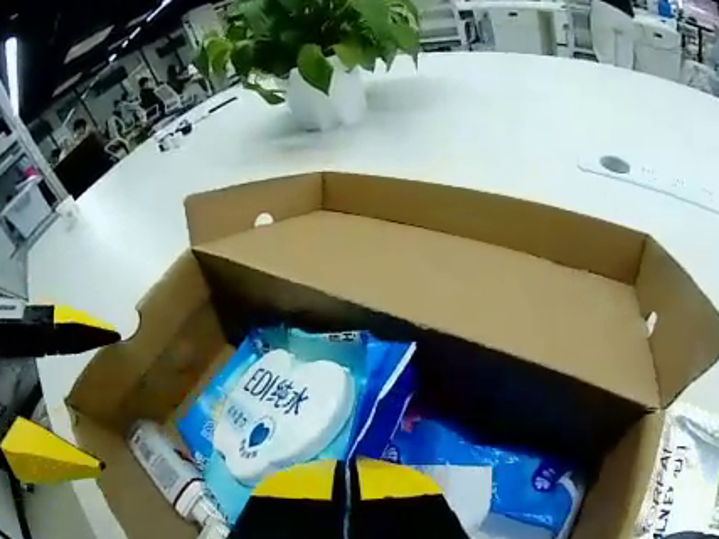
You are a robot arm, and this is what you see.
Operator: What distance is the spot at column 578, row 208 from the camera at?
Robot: around 0.290 meters
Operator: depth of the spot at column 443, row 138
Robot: around 0.449 meters
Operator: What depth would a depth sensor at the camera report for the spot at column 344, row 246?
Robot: around 0.237 meters
